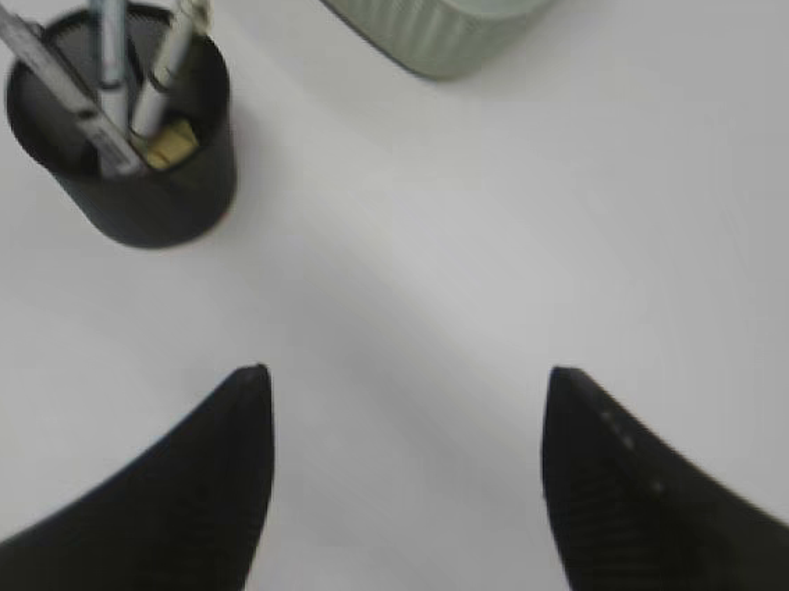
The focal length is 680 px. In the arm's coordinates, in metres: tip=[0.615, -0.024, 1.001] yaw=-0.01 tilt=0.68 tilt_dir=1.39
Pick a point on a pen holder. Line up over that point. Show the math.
Pen holder: at (128, 160)
Going straight down, the gripper lands at: (334, 436)
Offset right in the picture ≈ -0.096 m
Offset up in the picture ≈ 0.113 m
Picture right, in the arm's axes = (cos(yaw), sin(yaw)) = (cos(-0.01), sin(-0.01)) = (1.000, -0.010)
Picture up, in the arm's axes = (-sin(yaw), cos(yaw)) = (0.010, 1.000)
Move = offset right * picture right + offset up * picture up = -0.096 * (1.000, -0.010) + 0.113 * (0.010, 1.000) = (-0.095, 0.114) m
Goal = tip + move = (0.615, -0.024) + (-0.095, 0.114) = (0.520, 0.090) m
Length of the move = sqrt((-0.095)^2 + 0.114^2) = 0.148 m
Lined up before moving (within 0.02 m)? 0.148 >= 0.02, so no
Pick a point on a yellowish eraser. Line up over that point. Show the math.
Yellowish eraser: at (170, 143)
Going straight down, the gripper lands at: (334, 436)
Offset right in the picture ≈ -0.083 m
Offset up in the picture ≈ 0.131 m
Picture right, in the arm's axes = (cos(yaw), sin(yaw)) = (cos(-0.01), sin(-0.01)) = (1.000, -0.010)
Picture up, in the arm's axes = (-sin(yaw), cos(yaw)) = (0.010, 1.000)
Move = offset right * picture right + offset up * picture up = -0.083 * (1.000, -0.010) + 0.131 * (0.010, 1.000) = (-0.082, 0.132) m
Goal = tip + move = (0.615, -0.024) + (-0.082, 0.132) = (0.533, 0.108) m
Length of the move = sqrt((-0.082)^2 + 0.132^2) = 0.155 m
Lined up before moving (within 0.02 m)? 0.155 >= 0.02, so no
